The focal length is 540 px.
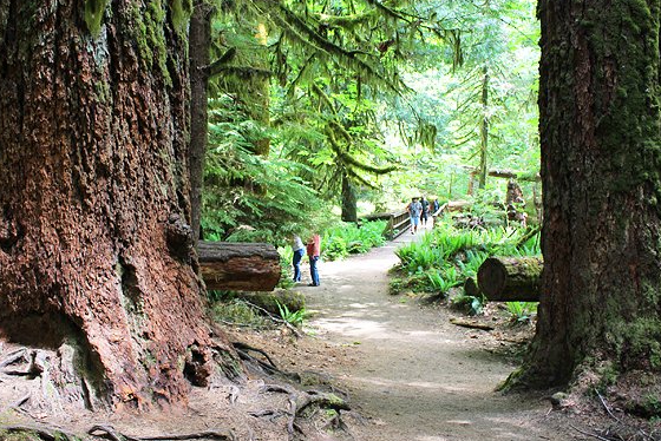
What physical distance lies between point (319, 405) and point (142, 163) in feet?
7.65

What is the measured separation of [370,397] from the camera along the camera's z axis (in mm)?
5525

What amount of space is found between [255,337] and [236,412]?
4.40 metres

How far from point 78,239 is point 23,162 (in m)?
0.65

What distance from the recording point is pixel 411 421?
469 centimetres

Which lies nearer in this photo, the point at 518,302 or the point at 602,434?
the point at 602,434

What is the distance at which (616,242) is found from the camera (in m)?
4.67

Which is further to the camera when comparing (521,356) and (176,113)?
(521,356)

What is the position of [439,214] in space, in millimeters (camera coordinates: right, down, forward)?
(6785, -411, 34268)

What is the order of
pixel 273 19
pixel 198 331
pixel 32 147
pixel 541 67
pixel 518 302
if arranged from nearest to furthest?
pixel 32 147 → pixel 198 331 → pixel 541 67 → pixel 273 19 → pixel 518 302

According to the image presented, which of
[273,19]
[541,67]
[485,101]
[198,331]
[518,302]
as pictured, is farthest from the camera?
[485,101]

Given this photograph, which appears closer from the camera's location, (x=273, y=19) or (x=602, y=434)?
(x=602, y=434)

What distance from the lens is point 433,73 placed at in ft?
109

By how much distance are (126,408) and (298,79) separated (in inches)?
260

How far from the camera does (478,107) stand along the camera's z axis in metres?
27.4

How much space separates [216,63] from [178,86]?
3.35 metres

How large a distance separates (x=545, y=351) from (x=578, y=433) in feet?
3.70

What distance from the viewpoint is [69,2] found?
11.9ft

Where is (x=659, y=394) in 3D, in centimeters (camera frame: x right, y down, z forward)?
(247, 131, 424)

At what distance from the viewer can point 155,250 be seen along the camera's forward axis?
4041mm

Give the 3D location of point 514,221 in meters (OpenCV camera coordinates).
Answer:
(6.63, 0.02, 20.05)

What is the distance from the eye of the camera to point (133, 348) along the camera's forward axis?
3659 mm

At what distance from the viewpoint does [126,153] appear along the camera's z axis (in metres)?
3.88
